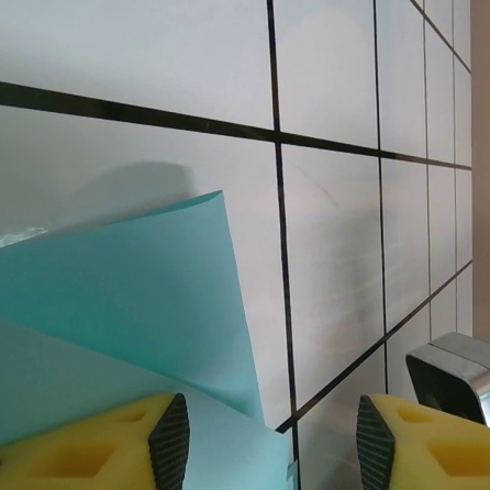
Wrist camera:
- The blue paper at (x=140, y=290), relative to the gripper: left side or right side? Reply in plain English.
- Aligning the TCP with the blue paper at (x=140, y=290) requires a shift to the left.
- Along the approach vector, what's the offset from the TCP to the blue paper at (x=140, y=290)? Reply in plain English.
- Along the tool axis, the blue paper at (x=140, y=290) sits beyond the tool tip by 1.6 centimeters.
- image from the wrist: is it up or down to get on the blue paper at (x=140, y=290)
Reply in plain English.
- To line up on the blue paper at (x=140, y=290), the camera view shows the gripper should go up.
